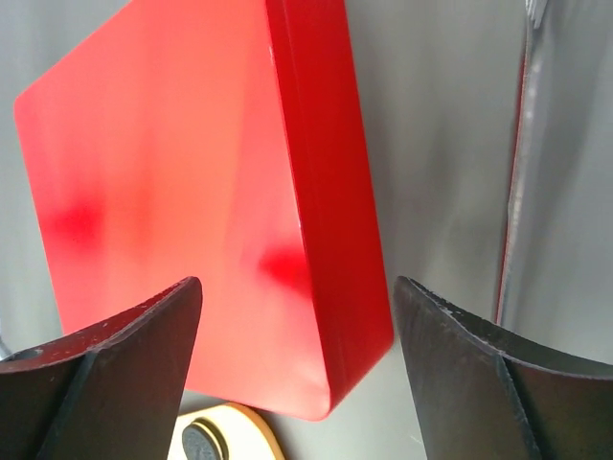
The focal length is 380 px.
> Depth-wise, point (565, 215) or point (389, 120): which comes first? Answer in JSON.
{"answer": "point (565, 215)"}
> how about point (206, 419), is it farther than 10 centimeters from the camera
Answer in JSON.
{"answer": true}
> what's the real distance point (334, 340) to point (377, 60)
Use centimetres. Answer in JSON.
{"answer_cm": 13.0}
> What is the direct line distance between point (446, 400) and point (565, 215)? Use centimetres. Answer in JSON.
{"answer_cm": 9.7}
> I'd like the distance from the camera to point (334, 340). Use centimetres. Answer in JSON.
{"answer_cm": 14.9}
> Tell me whether point (446, 400) is closer to the camera than point (377, 60). Answer in JSON.
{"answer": true}
